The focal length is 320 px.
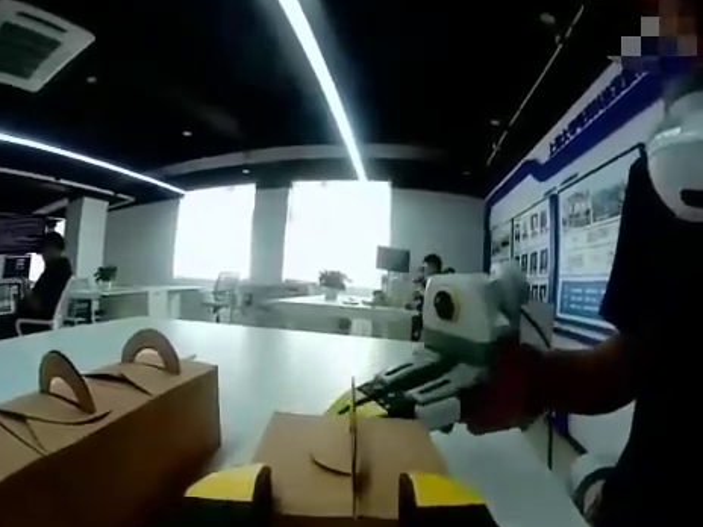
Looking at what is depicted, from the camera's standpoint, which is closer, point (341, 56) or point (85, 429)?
point (85, 429)

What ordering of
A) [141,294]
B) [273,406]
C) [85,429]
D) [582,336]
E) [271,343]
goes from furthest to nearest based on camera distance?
1. [141,294]
2. [582,336]
3. [271,343]
4. [273,406]
5. [85,429]

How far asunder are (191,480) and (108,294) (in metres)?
4.135

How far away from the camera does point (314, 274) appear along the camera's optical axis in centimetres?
491.1

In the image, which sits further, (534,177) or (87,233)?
(87,233)

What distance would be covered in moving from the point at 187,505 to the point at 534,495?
0.284 metres

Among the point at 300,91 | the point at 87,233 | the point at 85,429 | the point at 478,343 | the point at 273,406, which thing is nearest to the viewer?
the point at 85,429

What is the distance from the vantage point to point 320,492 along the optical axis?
0.102 meters

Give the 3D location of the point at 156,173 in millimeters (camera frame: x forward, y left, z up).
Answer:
(4281, 2987, 1588)

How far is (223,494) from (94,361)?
0.591m

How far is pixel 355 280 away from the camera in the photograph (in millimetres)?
4877

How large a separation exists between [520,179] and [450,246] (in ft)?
5.794

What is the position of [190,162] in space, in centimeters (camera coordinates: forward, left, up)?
(419.2, 231.8, 161.0)

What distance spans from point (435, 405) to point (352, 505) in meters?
0.106

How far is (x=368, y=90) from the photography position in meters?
2.907

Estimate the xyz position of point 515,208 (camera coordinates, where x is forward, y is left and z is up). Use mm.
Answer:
(3480, -1961, 745)

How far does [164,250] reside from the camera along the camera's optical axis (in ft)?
16.739

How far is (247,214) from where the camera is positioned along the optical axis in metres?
5.099

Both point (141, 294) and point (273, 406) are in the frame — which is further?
point (141, 294)

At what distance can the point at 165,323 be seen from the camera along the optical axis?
0.958 meters

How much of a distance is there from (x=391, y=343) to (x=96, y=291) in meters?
4.083

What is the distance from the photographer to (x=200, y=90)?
2.589 m

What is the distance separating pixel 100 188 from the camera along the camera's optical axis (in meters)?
4.363
